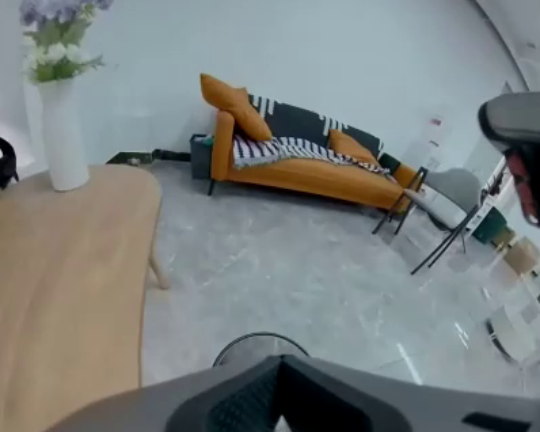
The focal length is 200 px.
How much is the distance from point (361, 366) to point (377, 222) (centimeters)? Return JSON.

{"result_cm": 144.6}

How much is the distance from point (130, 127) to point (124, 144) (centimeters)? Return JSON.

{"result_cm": 15.7}

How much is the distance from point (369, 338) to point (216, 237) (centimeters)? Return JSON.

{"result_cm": 89.9}

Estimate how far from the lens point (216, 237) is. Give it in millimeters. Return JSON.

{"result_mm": 1064}

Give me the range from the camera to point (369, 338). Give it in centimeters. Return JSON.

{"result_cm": 73.5}

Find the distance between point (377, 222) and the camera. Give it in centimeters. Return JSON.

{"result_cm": 179.6}

